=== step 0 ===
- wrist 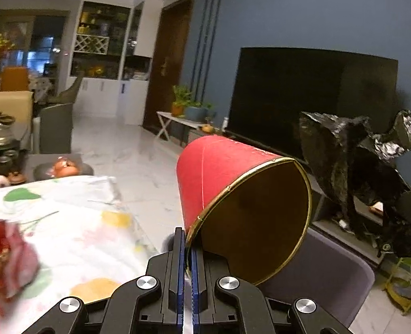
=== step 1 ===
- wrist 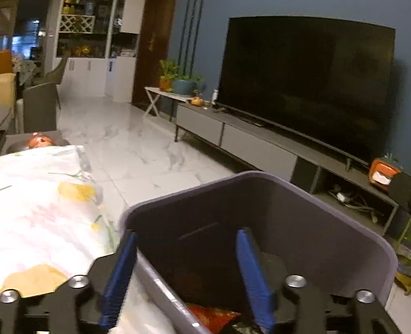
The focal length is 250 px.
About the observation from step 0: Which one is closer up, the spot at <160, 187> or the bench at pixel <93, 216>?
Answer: The bench at pixel <93, 216>.
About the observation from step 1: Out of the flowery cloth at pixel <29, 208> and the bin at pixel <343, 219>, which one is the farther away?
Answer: The bin.
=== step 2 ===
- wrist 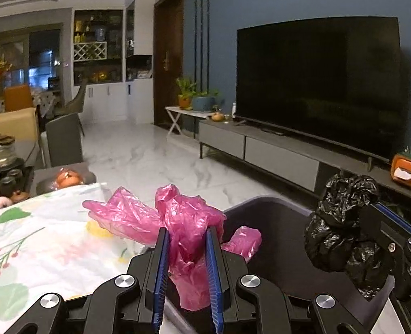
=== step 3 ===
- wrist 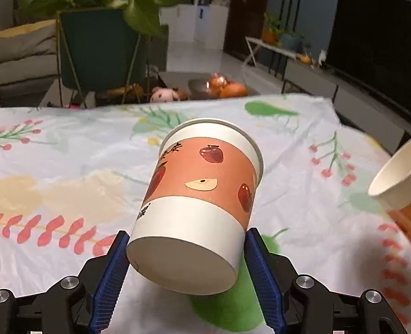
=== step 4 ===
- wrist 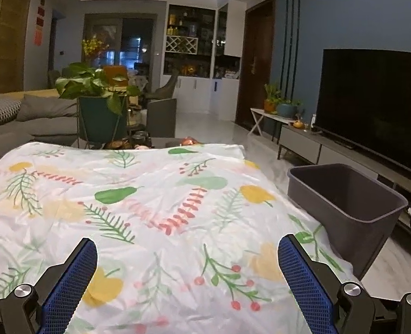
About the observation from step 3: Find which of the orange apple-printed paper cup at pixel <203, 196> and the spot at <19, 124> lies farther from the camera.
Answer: The spot at <19, 124>.
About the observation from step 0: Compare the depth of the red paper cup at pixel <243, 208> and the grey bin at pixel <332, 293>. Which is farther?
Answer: The grey bin.
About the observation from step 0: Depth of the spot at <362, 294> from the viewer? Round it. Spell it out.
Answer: Twenty-four centimetres.
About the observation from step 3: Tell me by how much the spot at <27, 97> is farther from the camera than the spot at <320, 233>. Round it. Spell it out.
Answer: Eighty-one centimetres.
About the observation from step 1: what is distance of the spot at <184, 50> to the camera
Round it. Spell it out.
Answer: Two hundred seventy-eight centimetres.
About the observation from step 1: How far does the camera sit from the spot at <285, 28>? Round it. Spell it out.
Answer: One hundred fifty-one centimetres.
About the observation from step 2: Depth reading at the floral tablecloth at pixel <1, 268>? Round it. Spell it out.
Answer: Twenty-one centimetres.
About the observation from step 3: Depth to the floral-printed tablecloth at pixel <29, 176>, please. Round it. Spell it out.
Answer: Nineteen centimetres.
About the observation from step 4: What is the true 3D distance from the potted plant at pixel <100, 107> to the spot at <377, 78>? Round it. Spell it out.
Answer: One hundred ninety-four centimetres.
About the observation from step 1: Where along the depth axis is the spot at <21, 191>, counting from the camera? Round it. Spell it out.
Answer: Twenty-five centimetres.
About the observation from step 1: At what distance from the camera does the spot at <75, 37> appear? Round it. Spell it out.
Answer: Three hundred seventy centimetres.
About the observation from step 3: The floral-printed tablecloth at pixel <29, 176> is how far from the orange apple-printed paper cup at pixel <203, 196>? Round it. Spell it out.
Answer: Eighteen centimetres.
